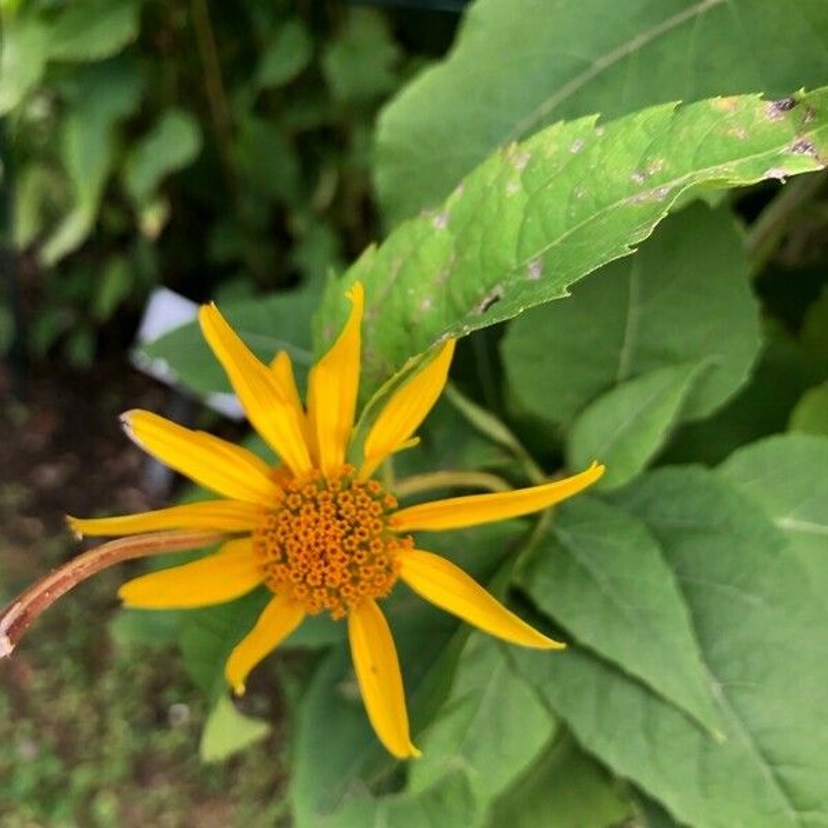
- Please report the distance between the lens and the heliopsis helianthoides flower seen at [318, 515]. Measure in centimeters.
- 21 cm.
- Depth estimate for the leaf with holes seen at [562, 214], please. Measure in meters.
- 0.19 m.
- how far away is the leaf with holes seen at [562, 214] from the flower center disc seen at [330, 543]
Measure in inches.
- 2 in.
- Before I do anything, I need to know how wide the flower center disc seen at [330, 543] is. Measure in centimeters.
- 2 cm.
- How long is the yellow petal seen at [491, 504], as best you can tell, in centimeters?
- 3 cm.
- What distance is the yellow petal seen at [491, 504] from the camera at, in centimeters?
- 20 cm.
